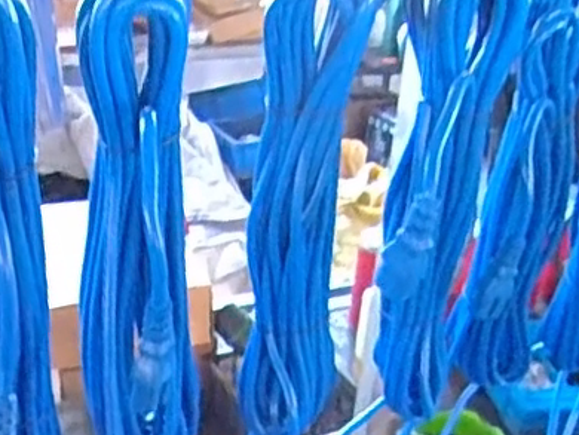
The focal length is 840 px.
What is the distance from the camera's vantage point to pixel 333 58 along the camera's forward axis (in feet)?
1.622

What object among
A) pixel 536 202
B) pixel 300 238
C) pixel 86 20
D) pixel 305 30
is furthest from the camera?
pixel 536 202

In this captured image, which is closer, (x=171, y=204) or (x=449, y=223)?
(x=171, y=204)

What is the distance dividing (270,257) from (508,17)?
0.212 metres

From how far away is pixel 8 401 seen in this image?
402 mm

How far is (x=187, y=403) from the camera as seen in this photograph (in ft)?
1.874

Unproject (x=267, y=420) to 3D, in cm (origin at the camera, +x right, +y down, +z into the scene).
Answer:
(-1.6, 15.0, 60.9)

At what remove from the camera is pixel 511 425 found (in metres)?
1.171

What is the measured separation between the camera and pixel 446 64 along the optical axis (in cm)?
53.3

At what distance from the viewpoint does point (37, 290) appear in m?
0.471

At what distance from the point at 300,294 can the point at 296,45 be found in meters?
0.174

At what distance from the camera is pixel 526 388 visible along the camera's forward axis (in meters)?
1.148

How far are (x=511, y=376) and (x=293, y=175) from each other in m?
0.323

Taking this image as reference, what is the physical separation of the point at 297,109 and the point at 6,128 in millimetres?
178

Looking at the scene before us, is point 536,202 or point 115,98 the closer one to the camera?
point 115,98

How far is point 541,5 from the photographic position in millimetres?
569

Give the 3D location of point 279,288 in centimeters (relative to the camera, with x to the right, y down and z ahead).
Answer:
(-0.7, 4.9, 57.5)

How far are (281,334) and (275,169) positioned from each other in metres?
0.124

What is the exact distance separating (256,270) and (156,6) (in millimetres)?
208

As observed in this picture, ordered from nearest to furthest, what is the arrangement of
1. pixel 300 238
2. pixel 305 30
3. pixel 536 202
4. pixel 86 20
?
pixel 86 20 → pixel 305 30 → pixel 300 238 → pixel 536 202

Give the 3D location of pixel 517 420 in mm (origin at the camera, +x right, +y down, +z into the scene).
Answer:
(317, 283, 1163)

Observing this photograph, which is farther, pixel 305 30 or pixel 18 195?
pixel 305 30

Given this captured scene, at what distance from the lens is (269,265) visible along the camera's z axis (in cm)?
56.8
